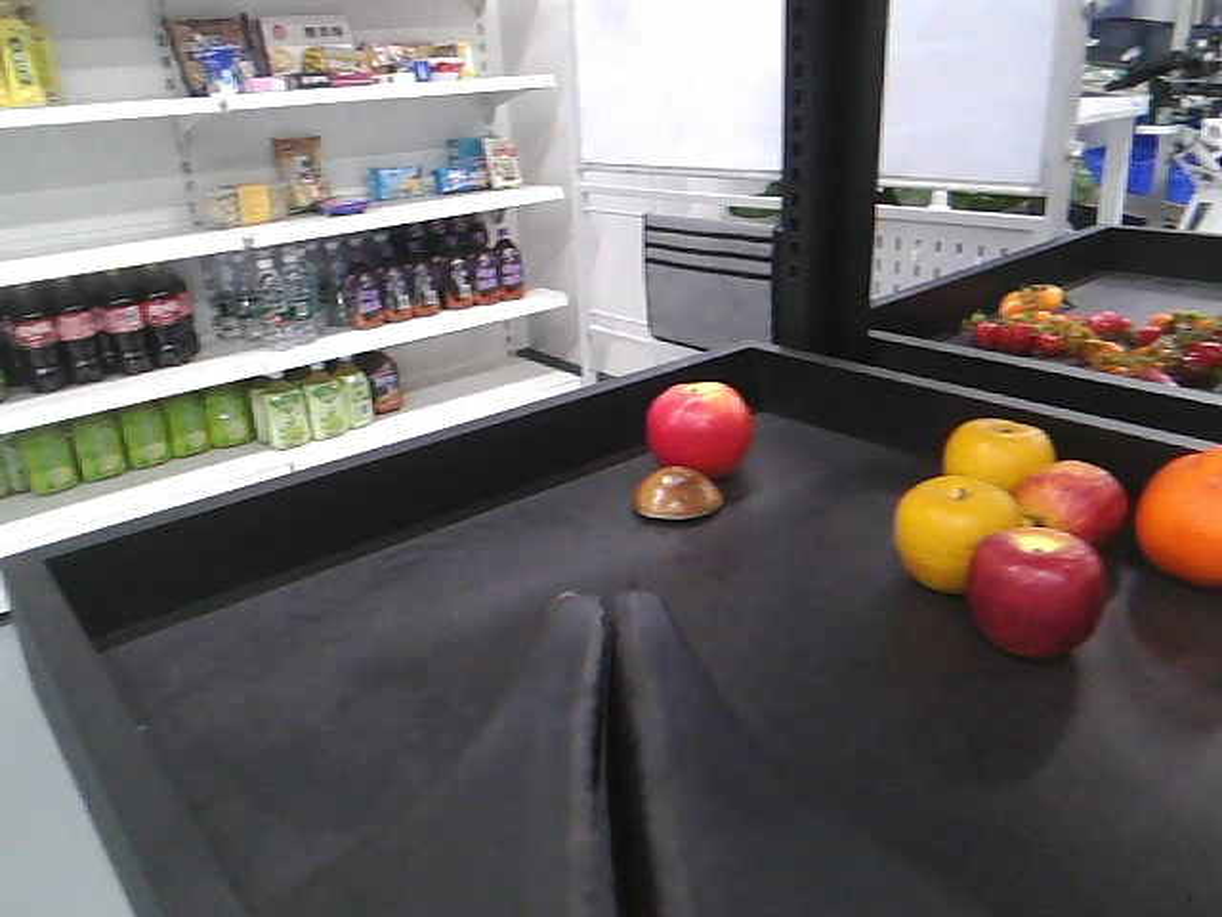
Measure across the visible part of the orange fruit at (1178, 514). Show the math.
Actual size ≈ 8.2 cm
Edges: (1178, 457), (1178, 577)
Size in the image = 577 − 457 = 120 px
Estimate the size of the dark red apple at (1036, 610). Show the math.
Actual size ≈ 8.0 cm
Edges: (1036, 528), (1036, 658)
Size in the image = 658 − 528 = 130 px
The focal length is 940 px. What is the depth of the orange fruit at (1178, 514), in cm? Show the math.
Depth = focal length × actual size / size in the image = 940 × 8.2 / 120 = 64.2 cm
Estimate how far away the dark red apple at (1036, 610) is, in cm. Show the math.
Depth = focal length × actual size / size in the image = 940 × 8.0 / 130 = 57.8 cm
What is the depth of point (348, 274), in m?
2.504
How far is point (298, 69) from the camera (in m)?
2.432
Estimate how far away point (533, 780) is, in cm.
7.6
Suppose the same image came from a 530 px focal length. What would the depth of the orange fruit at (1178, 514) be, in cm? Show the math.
Depth = focal length × actual size / size in the image = 530 × 8.2 / 120 = 36.2 cm
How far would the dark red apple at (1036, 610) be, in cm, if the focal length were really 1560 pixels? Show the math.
Depth = focal length × actual size / size in the image = 1560 × 8.0 / 130 = 96.0 cm
